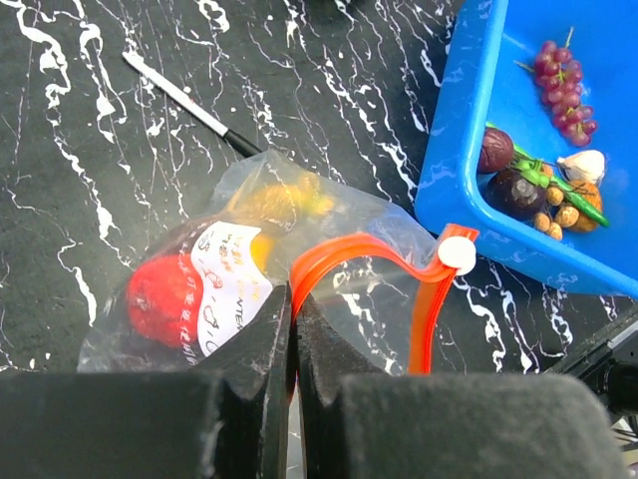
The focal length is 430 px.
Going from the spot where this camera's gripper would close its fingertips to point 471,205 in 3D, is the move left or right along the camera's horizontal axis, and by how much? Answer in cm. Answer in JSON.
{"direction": "right", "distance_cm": 13.8}

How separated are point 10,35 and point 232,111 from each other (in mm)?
205

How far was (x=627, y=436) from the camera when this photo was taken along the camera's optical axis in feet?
1.802

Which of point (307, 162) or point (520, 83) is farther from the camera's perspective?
point (520, 83)

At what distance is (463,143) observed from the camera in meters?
0.386

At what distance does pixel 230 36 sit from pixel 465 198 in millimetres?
294

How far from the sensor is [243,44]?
1.502 ft

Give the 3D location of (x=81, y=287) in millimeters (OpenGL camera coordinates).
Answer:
(-200, -41, -351)

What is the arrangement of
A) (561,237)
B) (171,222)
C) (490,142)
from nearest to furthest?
(171,222) < (490,142) < (561,237)

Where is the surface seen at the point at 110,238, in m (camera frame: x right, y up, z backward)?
(-0.183, 0.001, -0.367)

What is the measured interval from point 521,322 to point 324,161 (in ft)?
1.012

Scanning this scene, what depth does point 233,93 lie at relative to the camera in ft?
1.447

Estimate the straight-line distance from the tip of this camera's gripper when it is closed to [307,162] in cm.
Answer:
32.6

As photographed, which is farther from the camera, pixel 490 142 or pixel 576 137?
pixel 576 137

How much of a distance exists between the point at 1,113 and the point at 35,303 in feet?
0.546

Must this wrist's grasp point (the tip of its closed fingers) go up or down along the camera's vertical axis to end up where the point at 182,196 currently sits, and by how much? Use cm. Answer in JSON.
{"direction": "up", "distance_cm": 6.1}

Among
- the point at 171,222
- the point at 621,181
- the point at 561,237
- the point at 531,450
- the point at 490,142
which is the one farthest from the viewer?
the point at 621,181

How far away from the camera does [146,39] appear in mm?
417

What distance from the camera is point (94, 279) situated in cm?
35.6

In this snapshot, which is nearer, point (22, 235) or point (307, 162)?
point (22, 235)

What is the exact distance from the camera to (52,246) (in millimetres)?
348

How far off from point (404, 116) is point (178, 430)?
52.8 cm

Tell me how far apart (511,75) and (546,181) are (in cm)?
19.3

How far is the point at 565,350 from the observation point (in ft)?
1.800

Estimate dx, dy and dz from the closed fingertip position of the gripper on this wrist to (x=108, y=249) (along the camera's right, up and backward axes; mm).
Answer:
(-174, 11, -216)

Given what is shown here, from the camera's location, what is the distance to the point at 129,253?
0.371 m

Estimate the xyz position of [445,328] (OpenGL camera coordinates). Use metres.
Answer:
(0.139, -0.099, -0.483)
